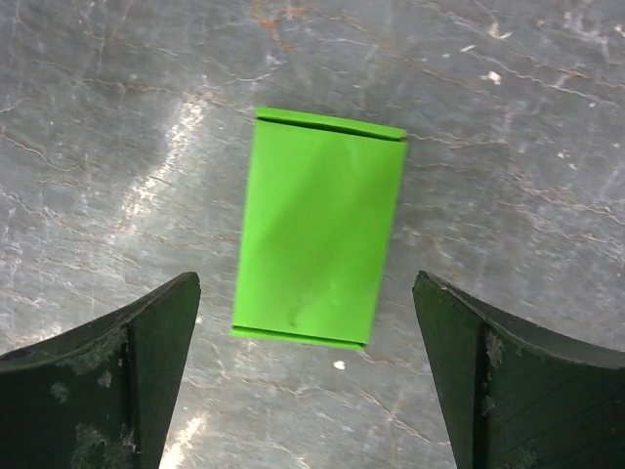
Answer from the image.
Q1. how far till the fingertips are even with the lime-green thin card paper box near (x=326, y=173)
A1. approx. 3 inches

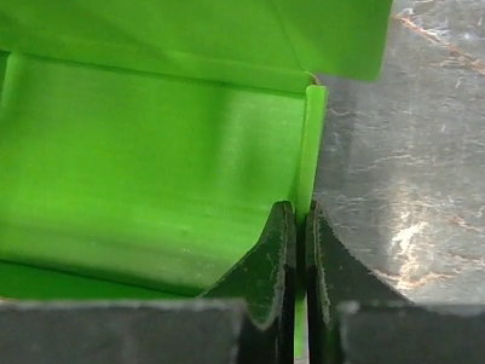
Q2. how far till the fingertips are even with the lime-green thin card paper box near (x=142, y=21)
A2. approx. 1 inch

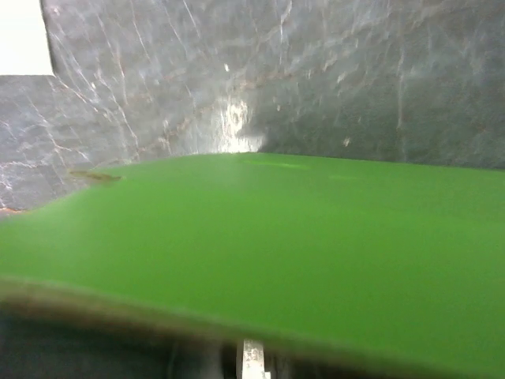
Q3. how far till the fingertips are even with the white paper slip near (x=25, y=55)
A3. approx. 3 inches

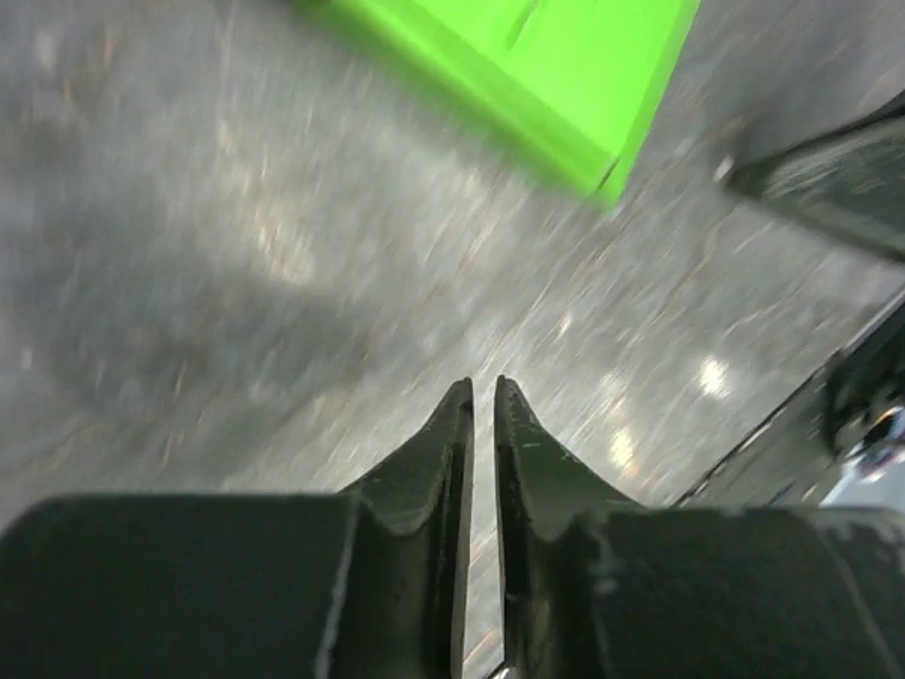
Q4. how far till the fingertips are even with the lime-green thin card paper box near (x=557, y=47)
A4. approx. 2 inches

